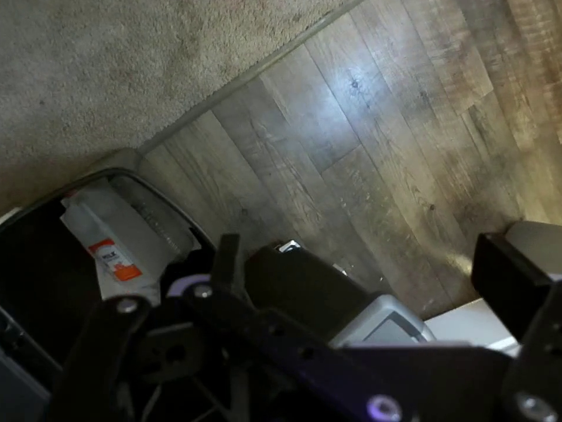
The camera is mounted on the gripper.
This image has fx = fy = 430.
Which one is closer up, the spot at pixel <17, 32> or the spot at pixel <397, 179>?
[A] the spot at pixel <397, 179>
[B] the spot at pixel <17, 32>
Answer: B
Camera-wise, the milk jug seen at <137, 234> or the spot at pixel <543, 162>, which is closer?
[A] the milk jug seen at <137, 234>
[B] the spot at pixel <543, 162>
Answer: A
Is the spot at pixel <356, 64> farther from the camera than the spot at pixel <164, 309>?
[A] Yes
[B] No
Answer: A
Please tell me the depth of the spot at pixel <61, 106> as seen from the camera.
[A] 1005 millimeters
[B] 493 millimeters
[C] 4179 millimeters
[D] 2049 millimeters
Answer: A
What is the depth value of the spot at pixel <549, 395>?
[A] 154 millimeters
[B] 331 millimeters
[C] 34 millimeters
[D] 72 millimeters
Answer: D
